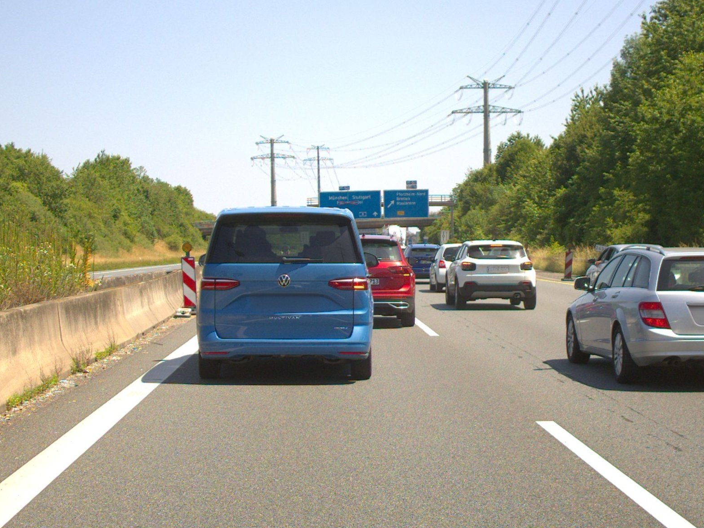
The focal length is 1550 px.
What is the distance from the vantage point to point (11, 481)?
974 centimetres

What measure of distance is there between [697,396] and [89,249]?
937 centimetres

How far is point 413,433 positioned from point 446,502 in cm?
309

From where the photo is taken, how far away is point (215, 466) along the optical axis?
408 inches

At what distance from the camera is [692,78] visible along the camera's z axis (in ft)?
220

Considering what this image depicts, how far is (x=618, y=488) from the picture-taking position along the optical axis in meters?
9.50

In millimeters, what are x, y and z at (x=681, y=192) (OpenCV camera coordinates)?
(13725, -2965, 64632)

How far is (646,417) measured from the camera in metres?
13.7

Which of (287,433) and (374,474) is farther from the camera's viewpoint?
(287,433)

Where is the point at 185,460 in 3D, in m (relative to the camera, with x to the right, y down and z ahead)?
(-1.15, 1.35, 10.68)

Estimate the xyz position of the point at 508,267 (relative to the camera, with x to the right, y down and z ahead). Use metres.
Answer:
(3.42, 0.07, 33.73)

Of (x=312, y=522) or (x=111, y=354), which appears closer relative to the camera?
(x=312, y=522)

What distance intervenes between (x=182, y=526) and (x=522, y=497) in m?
2.14

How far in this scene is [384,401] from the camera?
14796mm

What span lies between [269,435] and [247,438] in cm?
42

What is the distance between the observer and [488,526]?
27.2 feet

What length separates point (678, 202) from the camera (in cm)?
6765

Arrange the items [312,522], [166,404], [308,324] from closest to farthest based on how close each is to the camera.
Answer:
[312,522] → [166,404] → [308,324]

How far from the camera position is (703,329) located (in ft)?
50.0

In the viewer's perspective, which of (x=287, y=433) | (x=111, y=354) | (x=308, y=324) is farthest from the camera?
(x=111, y=354)

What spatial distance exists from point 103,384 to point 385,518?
26.9 ft

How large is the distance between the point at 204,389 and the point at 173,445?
4202 millimetres
